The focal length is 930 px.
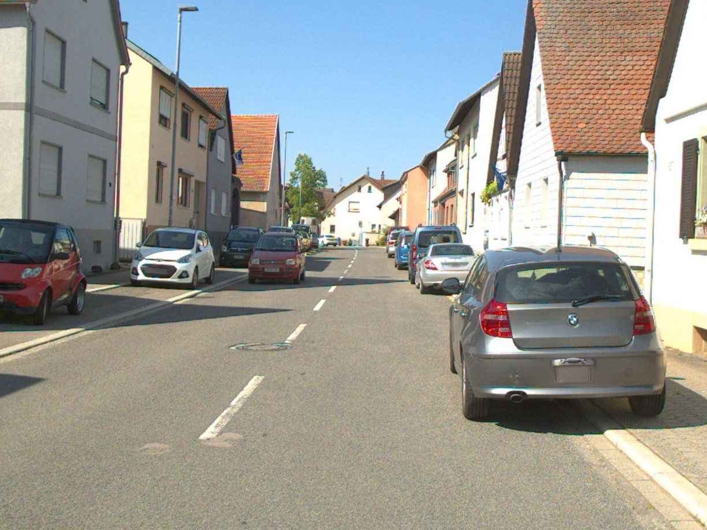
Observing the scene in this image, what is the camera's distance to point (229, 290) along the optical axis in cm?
2514

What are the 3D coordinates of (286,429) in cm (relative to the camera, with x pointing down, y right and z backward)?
(127, -54, -764)

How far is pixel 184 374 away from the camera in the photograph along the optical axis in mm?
10479

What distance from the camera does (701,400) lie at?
341 inches

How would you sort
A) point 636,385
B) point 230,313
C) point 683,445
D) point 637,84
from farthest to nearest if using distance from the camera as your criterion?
point 637,84 > point 230,313 > point 636,385 > point 683,445

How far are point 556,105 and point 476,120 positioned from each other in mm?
19071

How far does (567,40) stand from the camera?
22.8 meters

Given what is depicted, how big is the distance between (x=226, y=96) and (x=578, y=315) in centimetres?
4690

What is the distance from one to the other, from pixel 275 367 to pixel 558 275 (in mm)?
4184

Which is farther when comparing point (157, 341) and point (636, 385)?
point (157, 341)

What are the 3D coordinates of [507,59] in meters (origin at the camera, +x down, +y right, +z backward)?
(-6.77, 5.32, -31.81)

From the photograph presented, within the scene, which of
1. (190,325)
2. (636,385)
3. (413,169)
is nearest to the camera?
(636,385)

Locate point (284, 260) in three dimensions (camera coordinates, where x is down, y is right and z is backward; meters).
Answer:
(-0.15, -2.11, -28.70)

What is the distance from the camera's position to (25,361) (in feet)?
37.3

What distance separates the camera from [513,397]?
7.82 meters

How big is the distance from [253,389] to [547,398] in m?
2.95

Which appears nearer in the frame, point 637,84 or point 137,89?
point 637,84

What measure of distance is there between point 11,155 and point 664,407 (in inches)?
747

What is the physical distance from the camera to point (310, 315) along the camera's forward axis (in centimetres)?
1776

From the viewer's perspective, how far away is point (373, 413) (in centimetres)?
834

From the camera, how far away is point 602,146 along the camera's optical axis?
2039 centimetres

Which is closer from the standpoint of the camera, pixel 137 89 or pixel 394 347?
pixel 394 347

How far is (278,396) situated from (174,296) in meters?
13.2
